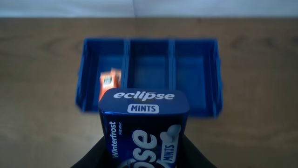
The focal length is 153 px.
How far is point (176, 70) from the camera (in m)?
0.398
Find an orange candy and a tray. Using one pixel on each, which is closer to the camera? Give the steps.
Orange candy: at (109, 80), depth ≈ 34.5 cm
Tray: at (217, 80), depth ≈ 31.2 cm
Depths: 31.2 < 34.5
Closer to the camera: tray
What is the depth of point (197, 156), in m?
0.061
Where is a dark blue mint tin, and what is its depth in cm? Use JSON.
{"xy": [144, 121], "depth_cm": 5.8}
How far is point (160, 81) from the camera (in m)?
0.391
